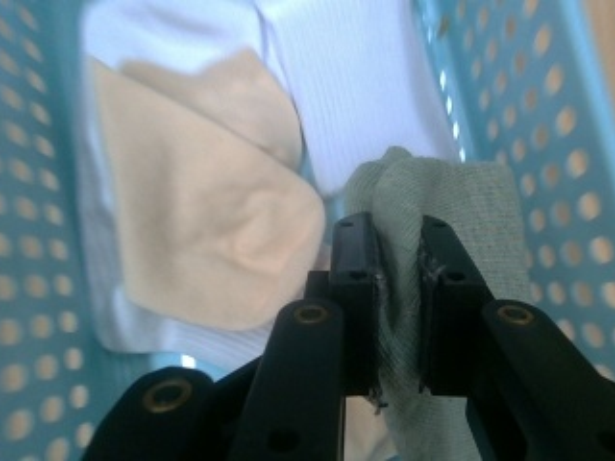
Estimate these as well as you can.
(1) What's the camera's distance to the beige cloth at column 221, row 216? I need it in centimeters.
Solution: About 18.0 cm
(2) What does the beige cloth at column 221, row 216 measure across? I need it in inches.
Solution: About 2.9 in
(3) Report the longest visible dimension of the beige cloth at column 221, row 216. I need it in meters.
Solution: About 0.114 m
